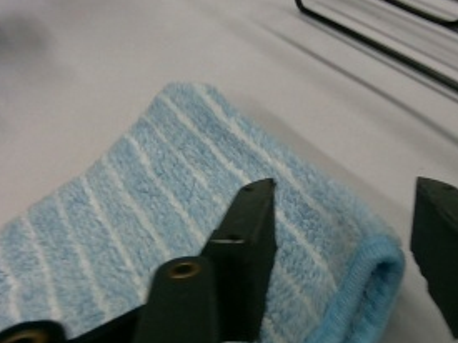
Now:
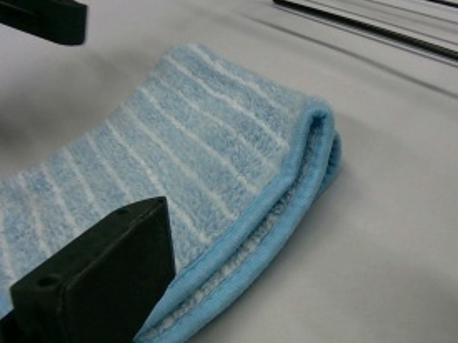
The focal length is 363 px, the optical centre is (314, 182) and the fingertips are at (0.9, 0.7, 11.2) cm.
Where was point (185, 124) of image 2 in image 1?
[188, 208]
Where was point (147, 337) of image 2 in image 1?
out of view
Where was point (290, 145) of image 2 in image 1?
[337, 284]
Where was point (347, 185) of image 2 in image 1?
[402, 320]
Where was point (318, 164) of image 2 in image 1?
[376, 319]
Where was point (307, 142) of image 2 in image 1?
[364, 292]
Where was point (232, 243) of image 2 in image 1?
out of view
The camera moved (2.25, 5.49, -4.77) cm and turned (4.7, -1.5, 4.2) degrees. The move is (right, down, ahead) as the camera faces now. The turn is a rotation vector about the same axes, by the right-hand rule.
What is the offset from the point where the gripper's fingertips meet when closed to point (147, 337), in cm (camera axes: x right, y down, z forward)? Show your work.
In image 1: out of view, so can't triangulate
Estimated depth ≈ 13.1 cm
Right of the camera = (x - centre x) × depth / focal length = (147 - 314) × 13.1 / 363 = -6.0 cm
Down from the camera = (y - centre y) × depth / focal length = (337 - 182) × 13.1 / 363 = 5.6 cm
Offset = (right, down, depth) - fingertips = (-6.0, 5.6, 13.1) - (0.9, 0.7, 11.2) = (-6.9, 4.9, 1.9) cm
Would closing now pinch that exact spot? no
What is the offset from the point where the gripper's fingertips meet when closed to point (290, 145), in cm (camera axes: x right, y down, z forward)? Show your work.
In image 1: (337, 284)
Lens distortion: small
Without the rotation = (337, 284) rotated by (-4.7, 1.5, -4.2) degrees = (356, 315)
Disparity in y = 315 - 145 = 170 px
Pixels from centre = 315 - 182 = 133 px
Depth = (focal length × move down - pixels from centre × move ahead) / disparity = (363 × 5.49 - 133 × (-4.77)) / 170 = (1992.87 - (-634.41)) / 170 = 2627.28 / 170 = 15.5 cm
Right of the camera = (x - centre x) × depth / focal length = (290 - 314) × 15.5 / 363 = -1.0 cm
Down from the camera = (y - centre y) × depth / focal length = (145 - 182) × 15.5 / 363 = -1.6 cm
Offset = (right, down, depth) - fingertips = (-1.0, -1.6, 15.5) - (0.9, 0.7, 11.2) = (-1.9, -2.3, 4.3) cm
Would closing now pinch that exact spot? no
